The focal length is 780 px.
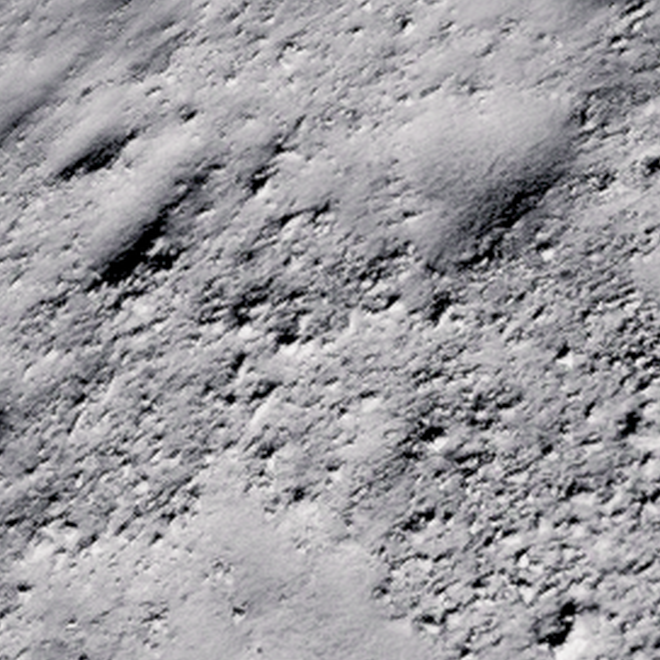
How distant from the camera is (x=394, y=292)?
3.75m

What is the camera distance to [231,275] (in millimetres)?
4222

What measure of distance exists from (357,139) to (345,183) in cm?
30

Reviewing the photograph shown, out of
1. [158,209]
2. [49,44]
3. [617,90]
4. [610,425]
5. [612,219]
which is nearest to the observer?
[610,425]

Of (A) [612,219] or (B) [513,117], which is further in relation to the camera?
(B) [513,117]

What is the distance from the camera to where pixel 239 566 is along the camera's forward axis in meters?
3.50

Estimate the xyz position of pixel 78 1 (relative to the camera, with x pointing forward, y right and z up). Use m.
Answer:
(6.52, -2.25, 2.95)

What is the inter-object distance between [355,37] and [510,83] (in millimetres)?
1163

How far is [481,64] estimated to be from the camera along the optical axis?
13.6 feet

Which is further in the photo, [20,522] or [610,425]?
[20,522]

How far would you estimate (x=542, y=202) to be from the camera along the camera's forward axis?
362 cm

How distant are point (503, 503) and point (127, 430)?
1931mm

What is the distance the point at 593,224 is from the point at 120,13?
14.6 ft

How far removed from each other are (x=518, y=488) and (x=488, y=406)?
352 mm

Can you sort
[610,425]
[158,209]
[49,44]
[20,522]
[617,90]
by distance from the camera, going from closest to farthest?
[610,425], [617,90], [20,522], [158,209], [49,44]

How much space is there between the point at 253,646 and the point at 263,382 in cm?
112

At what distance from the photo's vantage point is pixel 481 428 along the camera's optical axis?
3303 mm

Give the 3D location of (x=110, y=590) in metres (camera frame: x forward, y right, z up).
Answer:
(3.71, -0.99, -1.13)

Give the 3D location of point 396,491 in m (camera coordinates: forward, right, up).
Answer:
(3.34, 0.27, -0.63)

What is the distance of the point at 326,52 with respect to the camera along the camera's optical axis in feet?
15.5

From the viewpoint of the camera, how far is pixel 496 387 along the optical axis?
335 cm

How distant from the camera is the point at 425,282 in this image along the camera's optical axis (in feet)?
12.1
